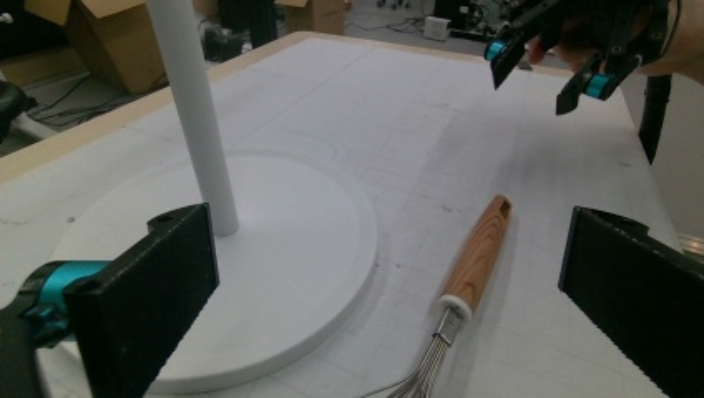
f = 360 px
Question: Quick one: depth of pixel (620, 110)?
[A] 18 inches [B] 37 inches
Answer: [A]

Question: 2 inches — is pixel (645, 300) closer than that to the camera?
[A] No [B] Yes
Answer: [A]

Question: Camera-to-pixel (540, 57) range?
[A] 8 inches [B] 12 inches
Answer: [B]

Question: Is pixel (480, 38) nearer to the camera than pixel (314, 335), or the other way round?
[A] pixel (480, 38) [B] pixel (314, 335)
Answer: [B]

Question: Let me know the depth of pixel (50, 236).
[A] 19 inches [B] 37 inches [C] 71 inches [D] 10 inches
Answer: [D]

Question: What distance separates pixel (520, 141) from the camera?
[A] 42 inches [B] 15 inches [C] 9 inches [D] 25 inches
Answer: [B]

